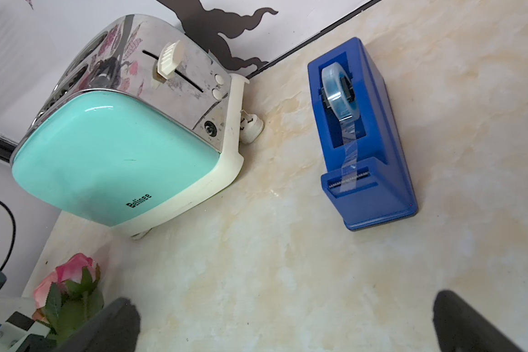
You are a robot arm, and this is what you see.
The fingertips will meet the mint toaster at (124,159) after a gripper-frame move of 18.1 cm to the left, 8.4 cm down and 23.1 cm forward.
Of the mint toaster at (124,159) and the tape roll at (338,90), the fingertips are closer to the tape roll.
